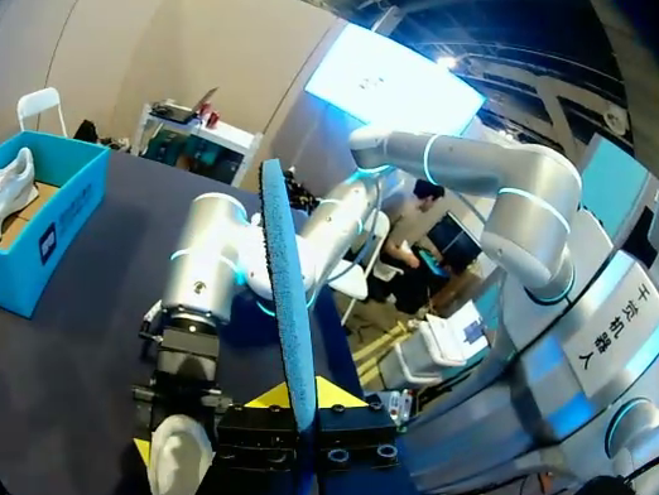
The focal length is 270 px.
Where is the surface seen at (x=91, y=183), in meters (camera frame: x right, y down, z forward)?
(-0.477, -0.150, 0.372)

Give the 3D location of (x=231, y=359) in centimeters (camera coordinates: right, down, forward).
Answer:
(-16.3, 18.6, 39.9)

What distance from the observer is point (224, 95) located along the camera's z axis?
178.2 cm

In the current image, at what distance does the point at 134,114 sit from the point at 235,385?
2.50 m

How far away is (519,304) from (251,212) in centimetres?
77.9

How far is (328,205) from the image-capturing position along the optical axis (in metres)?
0.51

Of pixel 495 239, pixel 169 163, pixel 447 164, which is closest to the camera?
pixel 495 239

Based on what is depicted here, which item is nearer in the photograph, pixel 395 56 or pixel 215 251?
pixel 215 251

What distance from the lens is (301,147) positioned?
2063 mm

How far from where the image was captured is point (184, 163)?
59.10 inches

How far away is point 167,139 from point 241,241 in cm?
155.6

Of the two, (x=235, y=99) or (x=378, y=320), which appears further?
(x=378, y=320)

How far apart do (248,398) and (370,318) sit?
188.1 centimetres

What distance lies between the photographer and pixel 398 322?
2.36 meters

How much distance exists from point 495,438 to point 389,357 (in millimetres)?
1281

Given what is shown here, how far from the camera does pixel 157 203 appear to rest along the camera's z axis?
58.2 centimetres

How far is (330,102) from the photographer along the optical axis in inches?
64.64

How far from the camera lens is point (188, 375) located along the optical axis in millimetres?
220

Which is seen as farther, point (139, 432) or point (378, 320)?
point (378, 320)

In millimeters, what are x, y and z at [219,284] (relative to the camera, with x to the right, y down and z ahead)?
(-136, 44, 308)

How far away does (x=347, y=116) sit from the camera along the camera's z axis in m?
1.95

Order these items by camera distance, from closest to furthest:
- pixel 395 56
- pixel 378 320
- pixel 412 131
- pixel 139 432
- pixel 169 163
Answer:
pixel 139 432, pixel 412 131, pixel 395 56, pixel 169 163, pixel 378 320

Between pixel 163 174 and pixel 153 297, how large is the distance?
0.48 meters
